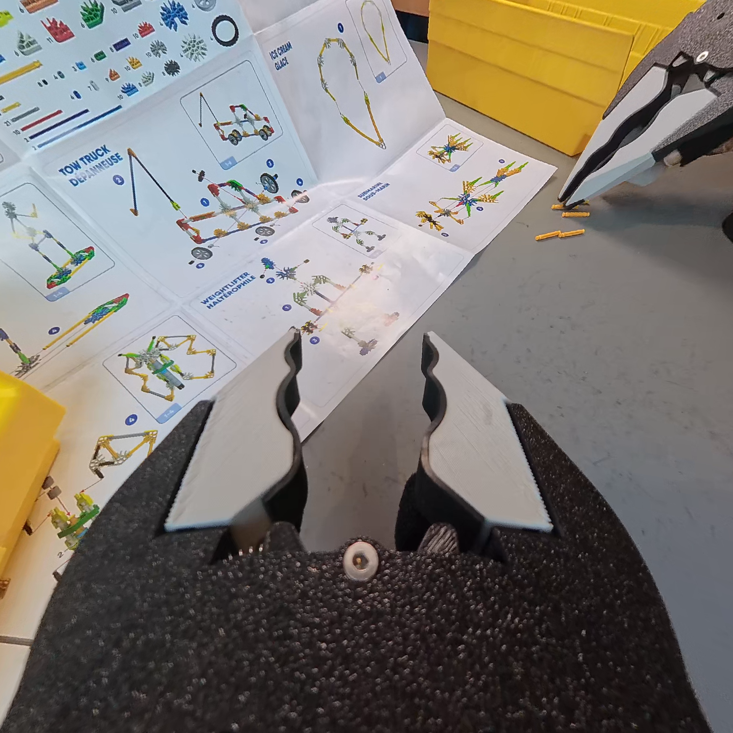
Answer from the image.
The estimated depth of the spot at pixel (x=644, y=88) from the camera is 9.7 inches.
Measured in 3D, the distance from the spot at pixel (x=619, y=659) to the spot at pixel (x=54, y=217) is 13.6 inches.
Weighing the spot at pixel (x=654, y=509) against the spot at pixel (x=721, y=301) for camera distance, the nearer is the spot at pixel (x=654, y=509).
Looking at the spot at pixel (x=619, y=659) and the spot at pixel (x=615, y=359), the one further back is the spot at pixel (x=615, y=359).
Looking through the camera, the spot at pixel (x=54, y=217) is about 8.6 inches away.
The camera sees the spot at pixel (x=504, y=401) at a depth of 3.7 inches.
